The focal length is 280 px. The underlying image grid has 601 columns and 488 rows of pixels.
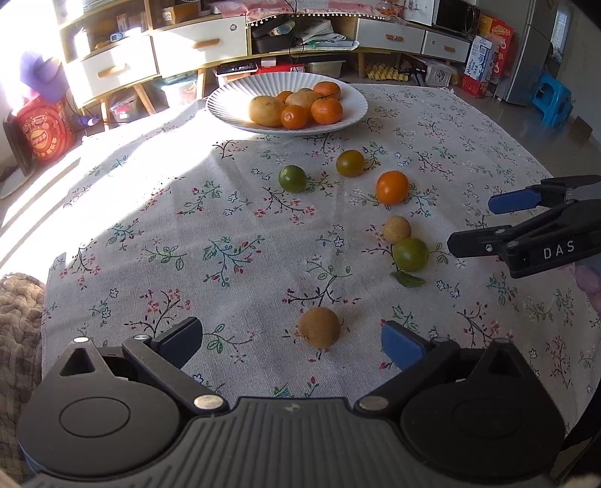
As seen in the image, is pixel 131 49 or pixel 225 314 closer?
pixel 225 314

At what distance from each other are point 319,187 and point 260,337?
16.2 centimetres

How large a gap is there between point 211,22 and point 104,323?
1.137 meters

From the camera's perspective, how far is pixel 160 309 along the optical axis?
189 mm

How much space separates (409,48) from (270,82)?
1.338 metres

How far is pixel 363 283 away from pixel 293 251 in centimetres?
6.0

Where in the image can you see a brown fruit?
(319, 327)

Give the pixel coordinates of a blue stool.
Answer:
(551,98)

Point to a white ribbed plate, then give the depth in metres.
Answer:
(233, 109), 0.326 metres

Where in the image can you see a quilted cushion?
(18, 300)

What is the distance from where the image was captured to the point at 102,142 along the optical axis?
325 millimetres

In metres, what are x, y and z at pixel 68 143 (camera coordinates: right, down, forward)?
(-1.022, -0.521, 0.892)

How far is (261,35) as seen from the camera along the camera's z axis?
889mm

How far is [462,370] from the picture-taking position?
0.076 metres

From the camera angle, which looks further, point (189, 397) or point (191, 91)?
point (191, 91)

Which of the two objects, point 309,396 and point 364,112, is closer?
point 309,396

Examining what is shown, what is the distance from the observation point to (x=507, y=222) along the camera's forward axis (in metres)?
0.252

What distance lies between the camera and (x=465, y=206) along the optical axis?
10.27 inches

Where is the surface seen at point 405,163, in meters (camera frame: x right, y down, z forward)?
(0.131, -0.108, 0.291)

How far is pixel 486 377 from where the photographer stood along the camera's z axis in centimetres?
6.0

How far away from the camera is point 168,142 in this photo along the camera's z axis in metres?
0.308
